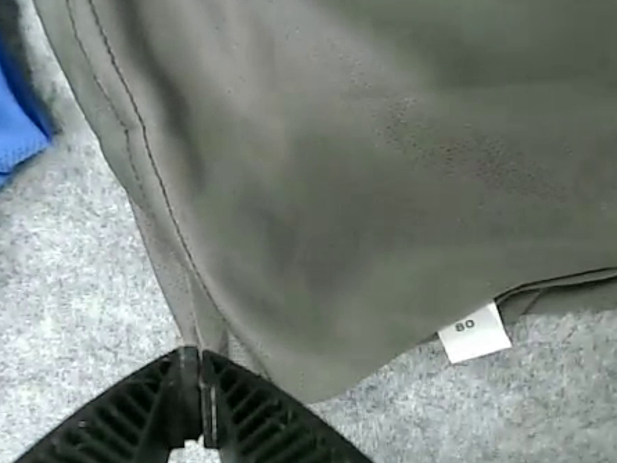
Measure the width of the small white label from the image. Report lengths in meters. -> 0.017 m
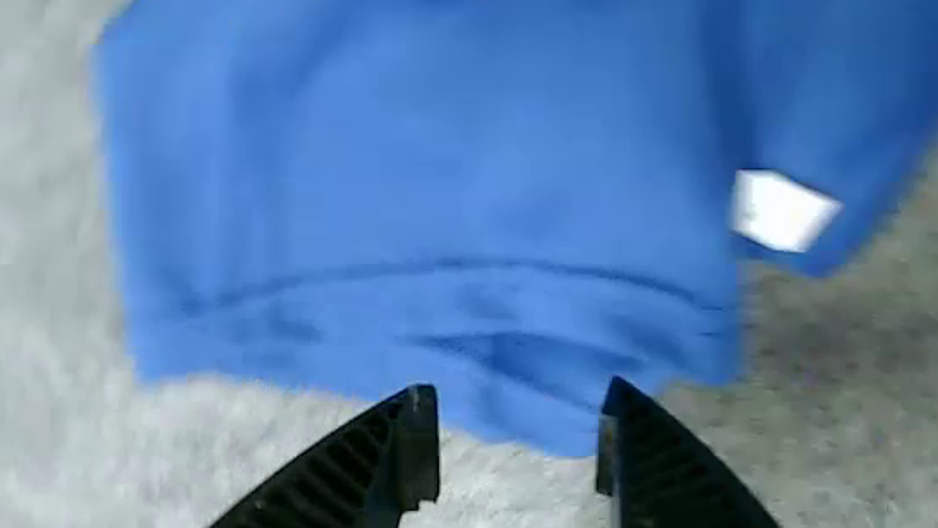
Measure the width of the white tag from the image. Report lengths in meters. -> 0.017 m
